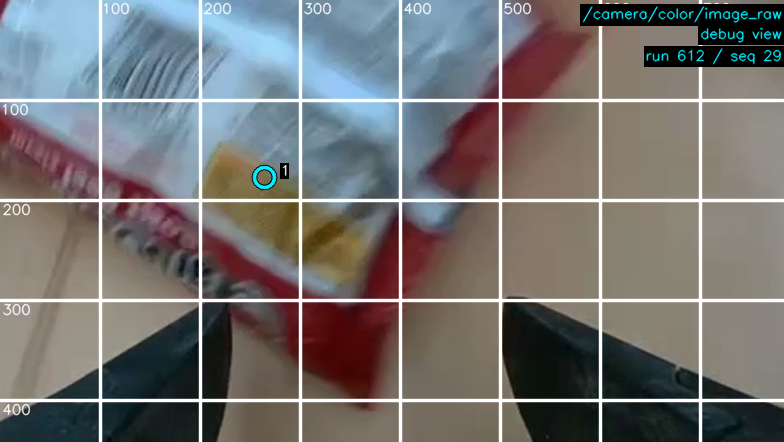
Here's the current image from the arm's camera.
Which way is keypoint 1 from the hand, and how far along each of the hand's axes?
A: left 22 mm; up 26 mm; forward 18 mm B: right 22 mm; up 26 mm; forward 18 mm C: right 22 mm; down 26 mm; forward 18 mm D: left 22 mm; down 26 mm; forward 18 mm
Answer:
A: left 22 mm; up 26 mm; forward 18 mm
